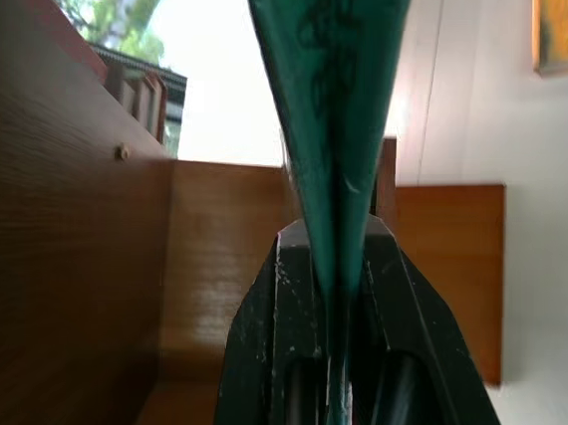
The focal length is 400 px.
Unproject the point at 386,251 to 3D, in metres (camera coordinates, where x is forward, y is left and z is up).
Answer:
(0.071, -0.019, -0.007)

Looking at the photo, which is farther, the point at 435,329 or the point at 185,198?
the point at 185,198

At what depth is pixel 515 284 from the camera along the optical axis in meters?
0.288

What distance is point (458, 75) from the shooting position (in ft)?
1.073

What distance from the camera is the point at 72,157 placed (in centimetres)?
12.9

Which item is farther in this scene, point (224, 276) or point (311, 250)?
point (224, 276)

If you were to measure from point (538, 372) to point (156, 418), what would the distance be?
0.261 m

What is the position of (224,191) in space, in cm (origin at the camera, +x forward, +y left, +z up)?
(28.3, 4.2, 1.5)

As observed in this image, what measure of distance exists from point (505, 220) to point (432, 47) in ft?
0.539

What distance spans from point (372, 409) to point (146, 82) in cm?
21.0

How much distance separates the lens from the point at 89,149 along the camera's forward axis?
14.0 centimetres

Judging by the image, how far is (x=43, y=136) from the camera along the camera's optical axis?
11.2cm

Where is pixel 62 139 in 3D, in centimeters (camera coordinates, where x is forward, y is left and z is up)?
(12.2, 6.9, 2.3)

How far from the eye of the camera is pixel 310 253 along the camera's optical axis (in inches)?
2.84

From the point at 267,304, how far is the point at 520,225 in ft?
0.943

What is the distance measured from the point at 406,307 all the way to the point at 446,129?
30.6cm

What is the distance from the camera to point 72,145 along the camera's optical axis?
0.421 feet

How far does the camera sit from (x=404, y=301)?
63 millimetres

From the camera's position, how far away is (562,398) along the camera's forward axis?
268 millimetres

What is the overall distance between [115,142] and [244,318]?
0.127 m

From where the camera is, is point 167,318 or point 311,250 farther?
point 167,318
